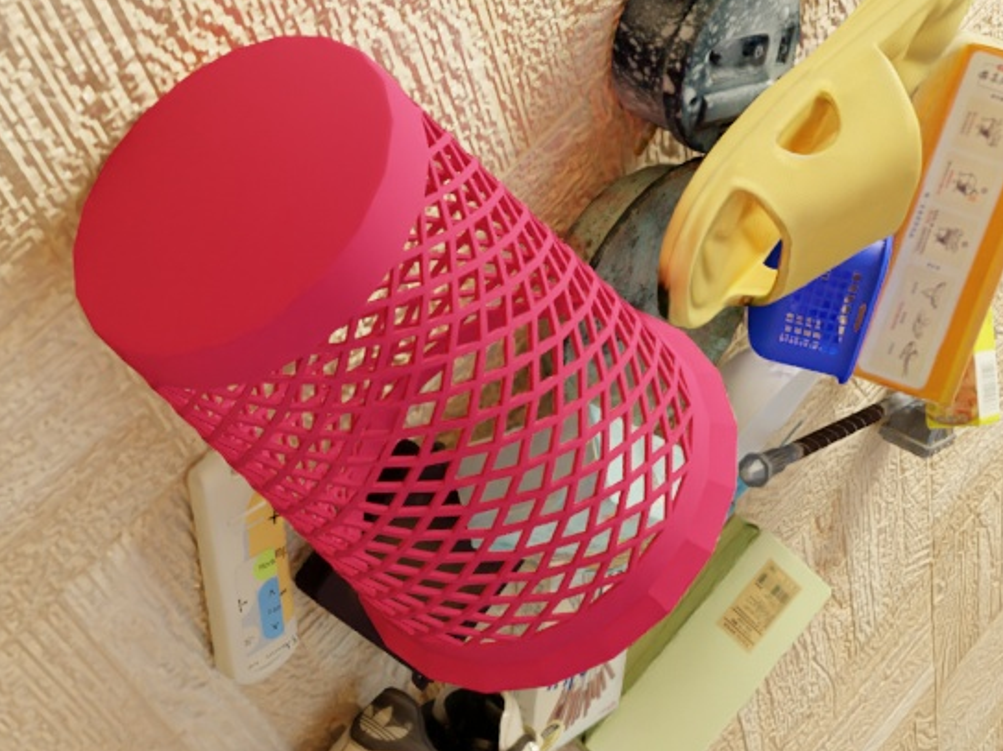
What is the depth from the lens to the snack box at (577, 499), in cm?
84.9
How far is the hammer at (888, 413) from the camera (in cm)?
110.0
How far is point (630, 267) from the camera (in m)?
0.83
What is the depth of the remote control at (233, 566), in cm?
73.5
